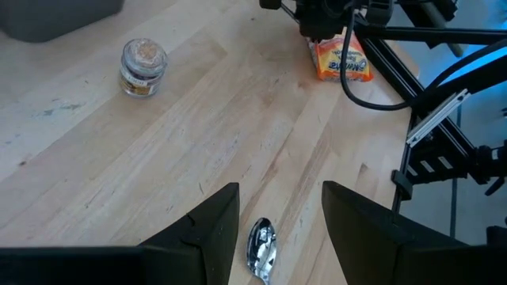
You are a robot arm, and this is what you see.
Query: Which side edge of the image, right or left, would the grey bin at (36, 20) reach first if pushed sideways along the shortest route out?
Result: left
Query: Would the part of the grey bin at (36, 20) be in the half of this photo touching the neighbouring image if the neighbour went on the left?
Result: yes
